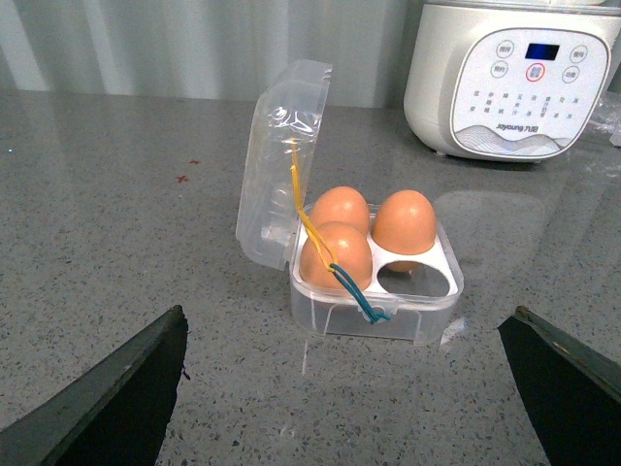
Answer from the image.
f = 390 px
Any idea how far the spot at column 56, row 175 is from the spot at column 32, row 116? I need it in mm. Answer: Around 249 millimetres, point to point.
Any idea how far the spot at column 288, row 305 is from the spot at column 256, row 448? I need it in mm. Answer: Around 93 millimetres, point to point.
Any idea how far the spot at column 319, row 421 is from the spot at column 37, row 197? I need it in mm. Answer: Around 334 millimetres, point to point.
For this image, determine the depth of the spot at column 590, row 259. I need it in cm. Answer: Looks like 31.4 centimetres.
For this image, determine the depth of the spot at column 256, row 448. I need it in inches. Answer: The depth is 6.7 inches.
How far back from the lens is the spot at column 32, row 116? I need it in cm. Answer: Around 56.3 centimetres.
